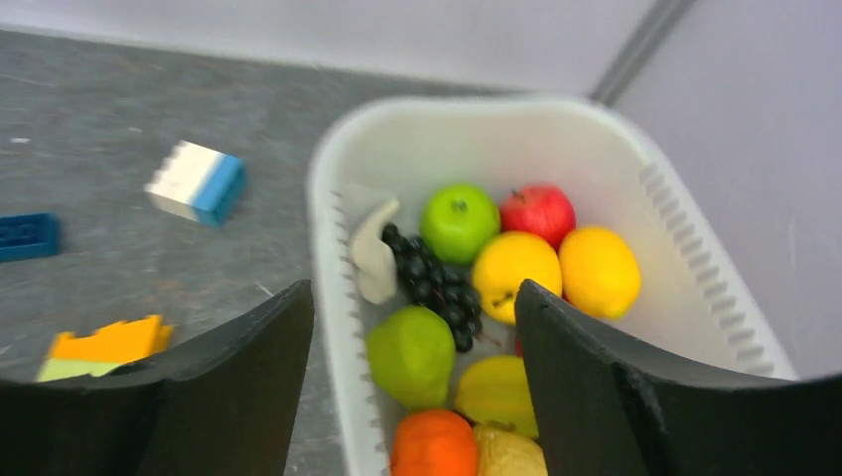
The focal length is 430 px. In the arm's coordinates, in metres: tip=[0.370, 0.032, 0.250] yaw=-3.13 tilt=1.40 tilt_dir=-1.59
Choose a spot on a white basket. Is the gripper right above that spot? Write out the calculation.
White basket: pixel (333, 228)
Going straight down, the gripper lands at: (365, 399)
Error right in the image ≈ -0.035 m
Error up in the image ≈ 0.075 m
Image right, in the arm's axes = (cos(yaw), sin(yaw)) = (cos(-3.13), sin(-3.13)) = (-1.000, -0.012)
Image up, in the arm's axes = (-sin(yaw), cos(yaw)) = (0.012, -1.000)
Move = error right × image right + error up × image up = -0.035 × (-1.000, -0.012) + 0.075 × (0.012, -1.000) = (0.036, -0.075) m
Target = tip + move = (0.370, 0.032) + (0.036, -0.075) = (0.406, -0.043) m
Length of the move = √(0.036² + (-0.075)²) = 0.083 m
Lined up (within 0.02 m)? 0.083 ≥ 0.02, so no
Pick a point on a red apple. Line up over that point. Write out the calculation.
Red apple: pixel (538, 212)
Going straight down, the gripper lands at: (365, 399)
Error right in the image ≈ 0.144 m
Error up in the image ≈ 0.156 m
Image right, in the arm's axes = (cos(yaw), sin(yaw)) = (cos(-3.13), sin(-3.13)) = (-1.000, -0.012)
Image up, in the arm's axes = (-sin(yaw), cos(yaw)) = (0.012, -1.000)
Move = error right × image right + error up × image up = 0.144 × (-1.000, -0.012) + 0.156 × (0.012, -1.000) = (-0.142, -0.158) m
Target = tip + move = (0.370, 0.032) + (-0.142, -0.158) = (0.228, -0.126) m
Length of the move = √((-0.142)² + (-0.158)²) = 0.212 m
Already lined up (within 0.02 m)? 0.212 ≥ 0.02, so no
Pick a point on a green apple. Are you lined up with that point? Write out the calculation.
Green apple: pixel (457, 220)
Going straight down, the gripper lands at: (365, 399)
Error right in the image ≈ 0.067 m
Error up in the image ≈ 0.140 m
Image right, in the arm's axes = (cos(yaw), sin(yaw)) = (cos(-3.13), sin(-3.13)) = (-1.000, -0.012)
Image up, in the arm's axes = (-sin(yaw), cos(yaw)) = (0.012, -1.000)
Move = error right × image right + error up × image up = 0.067 × (-1.000, -0.012) + 0.140 × (0.012, -1.000) = (-0.065, -0.141) m
Target = tip + move = (0.370, 0.032) + (-0.065, -0.141) = (0.305, -0.109) m
Length of the move = √((-0.065)² + (-0.141)²) = 0.155 m
Lined up (within 0.02 m)? 0.155 ≥ 0.02, so no
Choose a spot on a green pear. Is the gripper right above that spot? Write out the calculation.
Green pear: pixel (411, 355)
Going straight down, the gripper lands at: (365, 399)
Error right in the image ≈ 0.028 m
Error up in the image ≈ 0.022 m
Image right, in the arm's axes = (cos(yaw), sin(yaw)) = (cos(-3.13), sin(-3.13)) = (-1.000, -0.012)
Image up, in the arm's axes = (-sin(yaw), cos(yaw)) = (0.012, -1.000)
Move = error right × image right + error up × image up = 0.028 × (-1.000, -0.012) + 0.022 × (0.012, -1.000) = (-0.028, -0.022) m
Target = tip + move = (0.370, 0.032) + (-0.028, -0.022) = (0.342, 0.010) m
Length of the move = √((-0.028)² + (-0.022)²) = 0.036 m
Lined up (within 0.02 m)? 0.036 ≥ 0.02, so no
